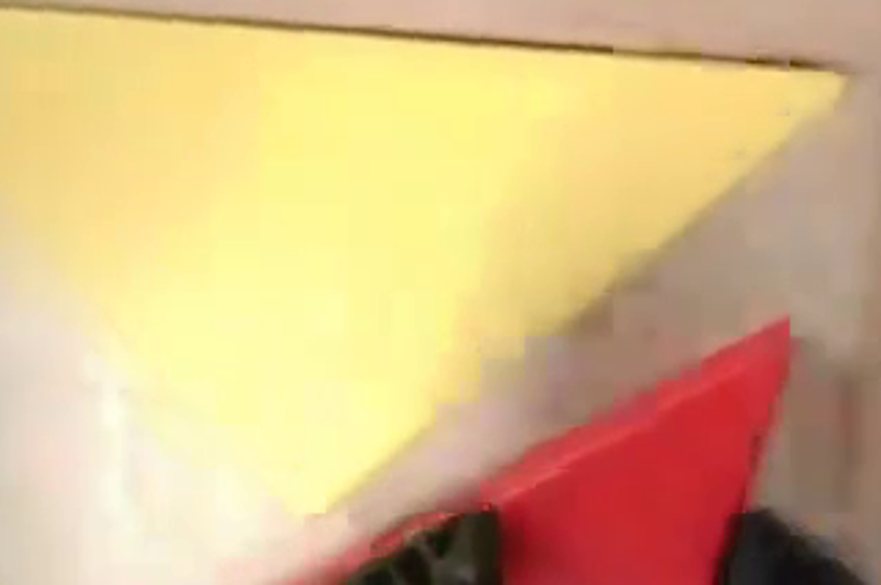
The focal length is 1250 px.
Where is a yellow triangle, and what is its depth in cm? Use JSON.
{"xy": [307, 224], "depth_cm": 12.2}
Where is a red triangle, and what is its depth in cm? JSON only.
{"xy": [620, 509], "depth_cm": 12.4}
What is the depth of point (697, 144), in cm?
11.5
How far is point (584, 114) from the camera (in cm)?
11.5
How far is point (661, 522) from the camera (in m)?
0.12
